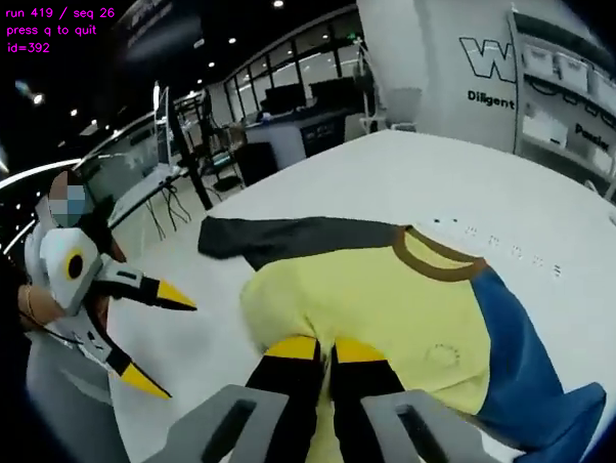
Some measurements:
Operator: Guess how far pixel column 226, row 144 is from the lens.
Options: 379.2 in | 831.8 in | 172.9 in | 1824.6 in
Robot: 172.9 in
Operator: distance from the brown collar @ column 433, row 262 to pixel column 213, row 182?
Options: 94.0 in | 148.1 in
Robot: 148.1 in
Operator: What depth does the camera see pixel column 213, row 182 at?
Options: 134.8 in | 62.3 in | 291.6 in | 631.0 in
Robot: 134.8 in
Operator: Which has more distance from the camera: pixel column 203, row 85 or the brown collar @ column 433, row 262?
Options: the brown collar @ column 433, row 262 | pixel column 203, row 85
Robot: pixel column 203, row 85
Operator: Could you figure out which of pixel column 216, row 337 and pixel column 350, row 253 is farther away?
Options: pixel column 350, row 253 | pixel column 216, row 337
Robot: pixel column 350, row 253
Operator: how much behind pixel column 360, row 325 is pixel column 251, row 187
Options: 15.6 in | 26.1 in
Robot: 15.6 in
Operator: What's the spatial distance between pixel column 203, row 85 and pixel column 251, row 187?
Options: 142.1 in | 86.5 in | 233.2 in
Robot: 233.2 in
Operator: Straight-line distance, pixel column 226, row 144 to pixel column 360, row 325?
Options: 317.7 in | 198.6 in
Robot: 198.6 in
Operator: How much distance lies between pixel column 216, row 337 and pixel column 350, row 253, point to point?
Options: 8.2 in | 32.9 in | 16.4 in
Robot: 8.2 in
